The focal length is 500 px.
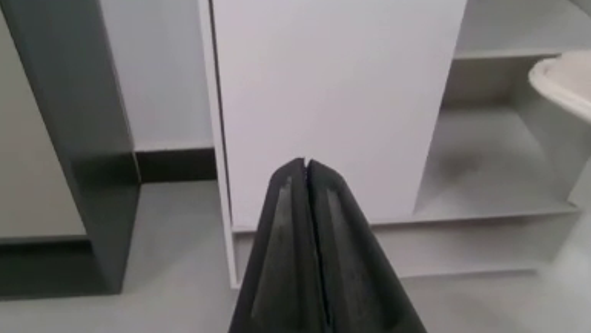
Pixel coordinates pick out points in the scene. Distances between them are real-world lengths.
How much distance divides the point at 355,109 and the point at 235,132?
0.489 ft

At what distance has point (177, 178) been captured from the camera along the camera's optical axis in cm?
102.6

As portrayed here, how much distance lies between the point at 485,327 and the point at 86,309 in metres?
0.650

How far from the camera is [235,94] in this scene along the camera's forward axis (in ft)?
1.917

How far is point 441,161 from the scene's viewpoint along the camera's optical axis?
2.741 ft

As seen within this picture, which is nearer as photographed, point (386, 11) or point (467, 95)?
point (386, 11)

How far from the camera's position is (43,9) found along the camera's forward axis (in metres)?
0.570

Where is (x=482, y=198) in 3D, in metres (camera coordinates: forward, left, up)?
(0.788, -0.288, -0.051)

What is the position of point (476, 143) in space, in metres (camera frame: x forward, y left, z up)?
(0.865, -0.304, 0.038)

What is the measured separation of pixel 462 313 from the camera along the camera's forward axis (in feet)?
2.688

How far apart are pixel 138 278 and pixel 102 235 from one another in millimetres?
142

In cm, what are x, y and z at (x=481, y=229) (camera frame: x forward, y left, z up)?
(91.1, -33.2, -11.4)

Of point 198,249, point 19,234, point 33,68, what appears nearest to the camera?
point 33,68

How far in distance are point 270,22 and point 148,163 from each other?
55.6 centimetres

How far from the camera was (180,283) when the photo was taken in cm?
83.3

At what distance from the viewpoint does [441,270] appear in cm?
86.5

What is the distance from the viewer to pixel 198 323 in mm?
781

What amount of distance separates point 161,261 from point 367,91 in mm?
484

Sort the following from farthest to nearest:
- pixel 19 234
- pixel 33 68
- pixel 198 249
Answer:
pixel 198 249
pixel 19 234
pixel 33 68

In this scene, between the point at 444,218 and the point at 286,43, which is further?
the point at 444,218

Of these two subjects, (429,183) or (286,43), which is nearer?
(286,43)

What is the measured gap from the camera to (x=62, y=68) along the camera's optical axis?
618 mm

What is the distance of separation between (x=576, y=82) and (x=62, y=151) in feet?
1.819
